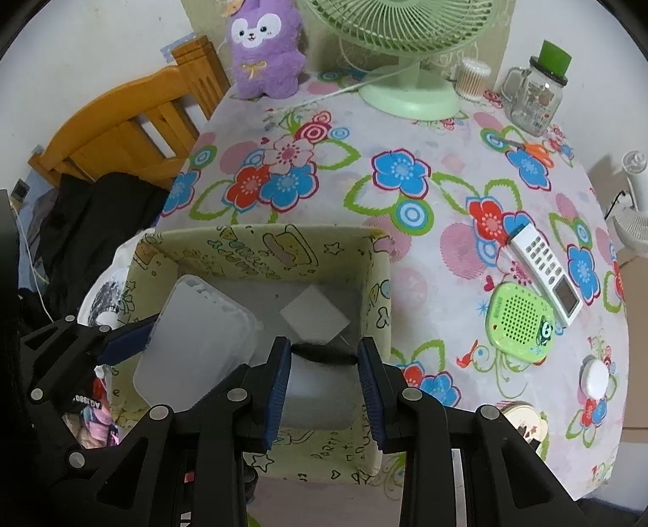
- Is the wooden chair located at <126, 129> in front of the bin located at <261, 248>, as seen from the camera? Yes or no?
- no
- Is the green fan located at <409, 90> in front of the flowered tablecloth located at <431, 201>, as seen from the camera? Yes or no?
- no
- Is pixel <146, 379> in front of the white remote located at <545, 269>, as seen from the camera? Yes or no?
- yes
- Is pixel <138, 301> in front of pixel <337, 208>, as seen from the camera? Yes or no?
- yes
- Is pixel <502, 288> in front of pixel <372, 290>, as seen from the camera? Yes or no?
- no
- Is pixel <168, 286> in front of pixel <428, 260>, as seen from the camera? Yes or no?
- yes
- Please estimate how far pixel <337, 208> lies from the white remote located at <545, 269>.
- 245 mm
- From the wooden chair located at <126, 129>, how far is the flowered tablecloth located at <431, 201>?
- 757 mm
